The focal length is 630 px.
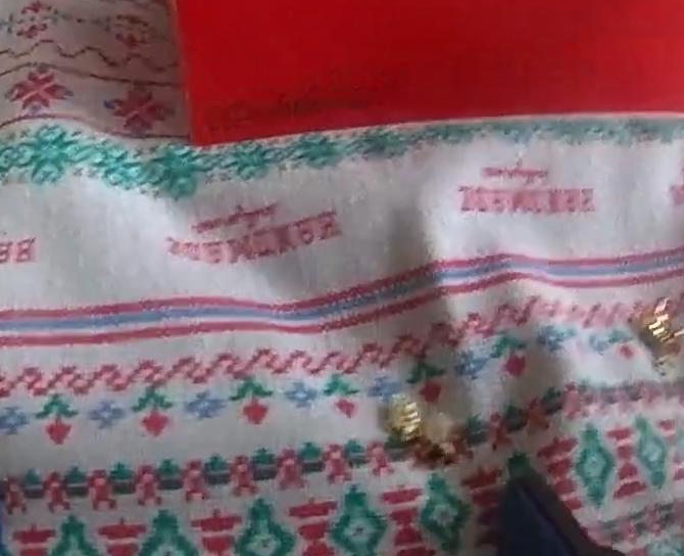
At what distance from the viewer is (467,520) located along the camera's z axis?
114 millimetres

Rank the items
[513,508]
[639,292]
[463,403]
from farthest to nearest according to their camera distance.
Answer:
[639,292]
[463,403]
[513,508]

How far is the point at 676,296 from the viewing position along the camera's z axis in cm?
15.0

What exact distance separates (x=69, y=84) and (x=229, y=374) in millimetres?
93

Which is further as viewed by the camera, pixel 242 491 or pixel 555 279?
pixel 555 279

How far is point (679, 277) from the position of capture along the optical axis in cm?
15.3

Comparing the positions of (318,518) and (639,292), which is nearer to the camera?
(318,518)

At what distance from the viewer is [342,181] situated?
0.149 meters

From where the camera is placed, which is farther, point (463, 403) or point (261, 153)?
point (261, 153)

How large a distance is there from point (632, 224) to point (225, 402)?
11.6cm

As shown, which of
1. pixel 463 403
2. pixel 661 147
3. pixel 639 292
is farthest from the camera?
pixel 661 147

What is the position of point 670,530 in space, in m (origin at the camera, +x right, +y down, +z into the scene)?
(0.071, 0.050, 0.111)

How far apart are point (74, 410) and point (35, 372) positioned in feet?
0.039

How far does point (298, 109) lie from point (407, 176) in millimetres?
32

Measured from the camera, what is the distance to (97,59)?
0.531 ft

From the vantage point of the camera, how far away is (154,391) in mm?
117

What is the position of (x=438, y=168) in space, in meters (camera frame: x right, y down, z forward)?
(0.024, -0.027, 0.153)

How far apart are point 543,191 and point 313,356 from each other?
0.075 metres

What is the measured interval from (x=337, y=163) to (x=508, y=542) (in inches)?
3.75

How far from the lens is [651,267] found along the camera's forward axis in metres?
0.153

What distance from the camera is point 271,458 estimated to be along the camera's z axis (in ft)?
0.378

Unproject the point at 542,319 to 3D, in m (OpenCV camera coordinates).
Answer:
(0.046, 0.009, 0.137)

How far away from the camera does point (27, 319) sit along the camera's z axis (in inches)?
4.66
